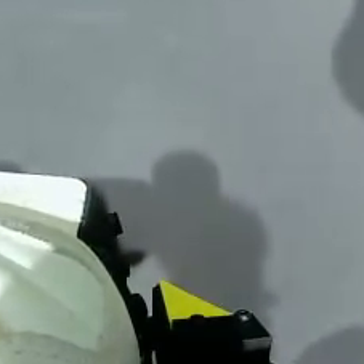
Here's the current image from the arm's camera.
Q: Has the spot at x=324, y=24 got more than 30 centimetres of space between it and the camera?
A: yes
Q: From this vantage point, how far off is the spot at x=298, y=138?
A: 39.0 centimetres
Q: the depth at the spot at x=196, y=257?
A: 37.4 centimetres
